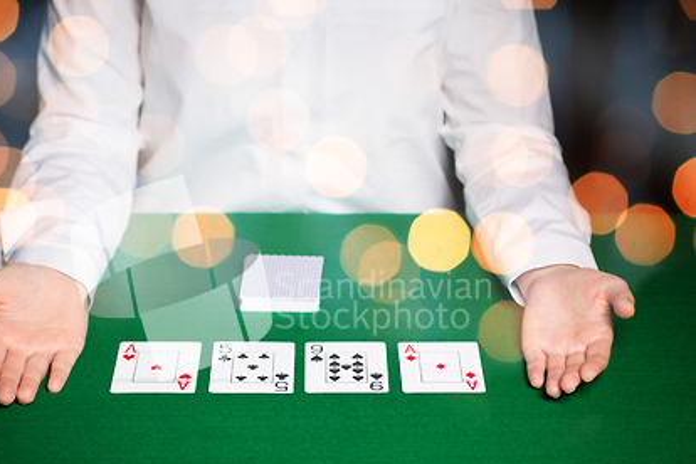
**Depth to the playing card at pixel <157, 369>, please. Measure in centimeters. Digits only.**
80.3

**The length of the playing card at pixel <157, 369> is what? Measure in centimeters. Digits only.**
8.5

